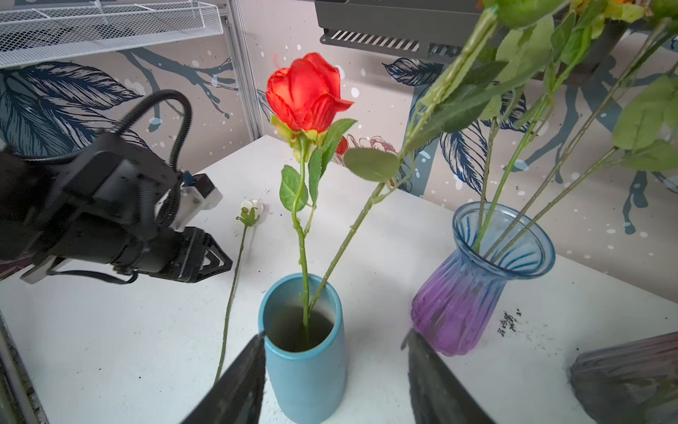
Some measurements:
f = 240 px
To bring the vase at (455, 301) to the horizontal middle of the image, push it to the left.
The vertical direction in the image that takes the gripper away from the red rose at (302, 94) is down.
The vase at (455, 301), when compared with the red rose at (302, 94) in the photo, sits on the right.
Compared with the red rose at (302, 94), the vase at (455, 301) is, in distance from the camera, farther.
